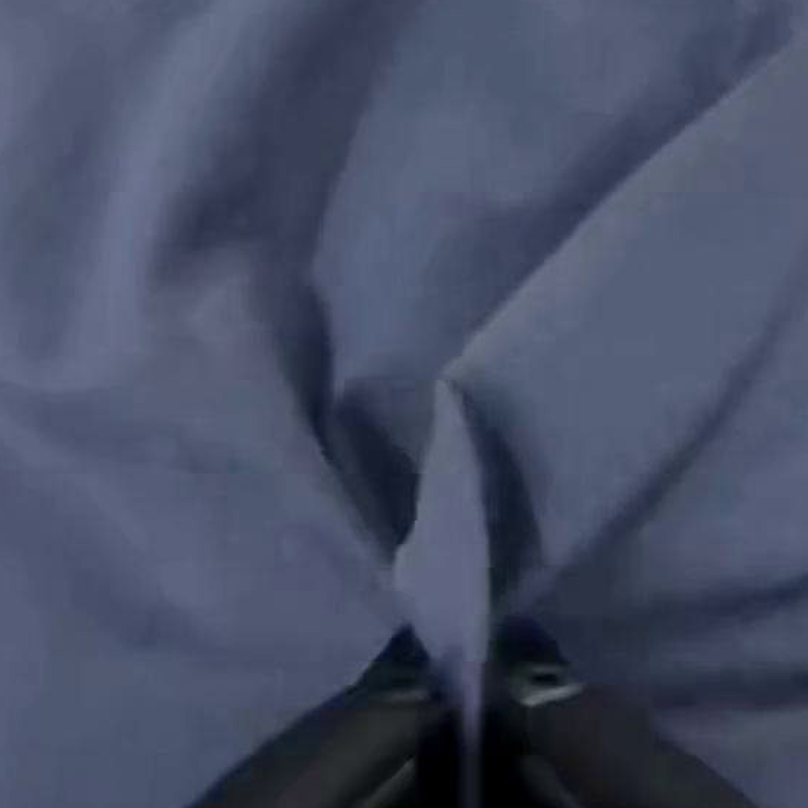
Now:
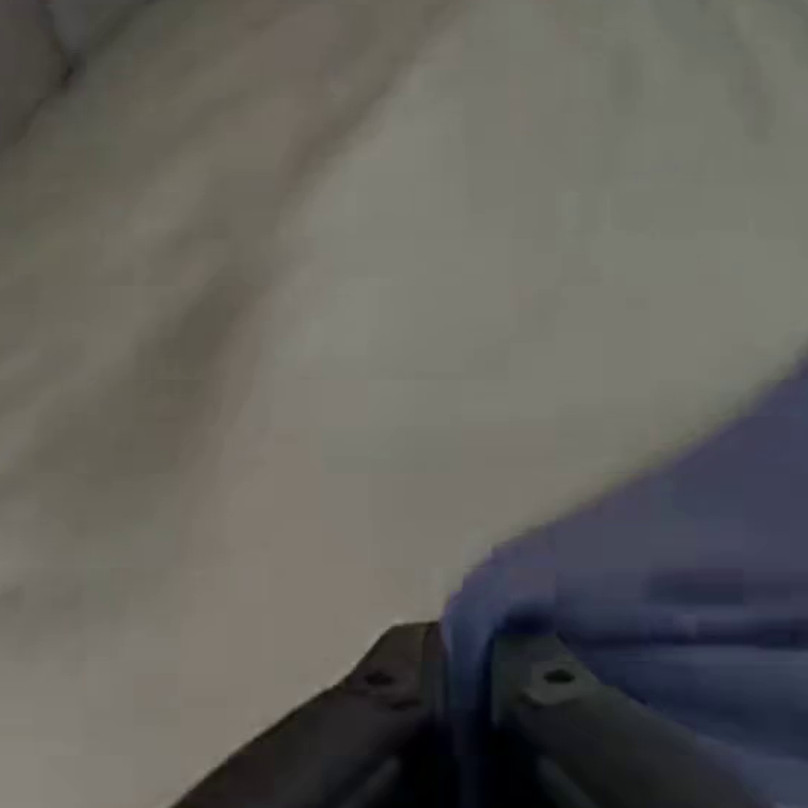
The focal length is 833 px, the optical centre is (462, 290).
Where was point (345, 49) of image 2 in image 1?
out of view
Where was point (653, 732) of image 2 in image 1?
on the gripper
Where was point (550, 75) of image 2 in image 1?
out of view
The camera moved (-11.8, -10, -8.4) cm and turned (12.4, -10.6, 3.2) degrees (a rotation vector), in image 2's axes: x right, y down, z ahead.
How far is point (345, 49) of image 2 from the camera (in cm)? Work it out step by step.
Match in image 1: out of view, so can't triangulate
Estimated depth ≈ 45.6 cm
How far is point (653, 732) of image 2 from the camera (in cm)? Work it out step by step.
Match in image 1: it moves with the camera, so can't triangulate
Estimated depth ≈ 7.9 cm
